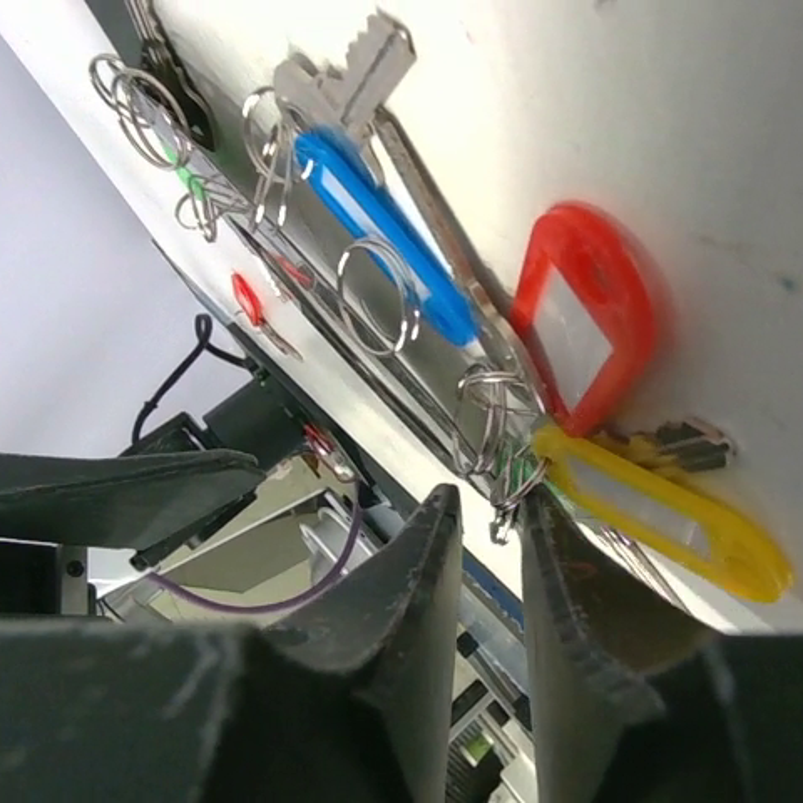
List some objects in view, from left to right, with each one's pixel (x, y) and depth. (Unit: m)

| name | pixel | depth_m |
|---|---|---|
| silver key | [380, 57] | 0.099 |
| red key tag | [583, 308] | 0.099 |

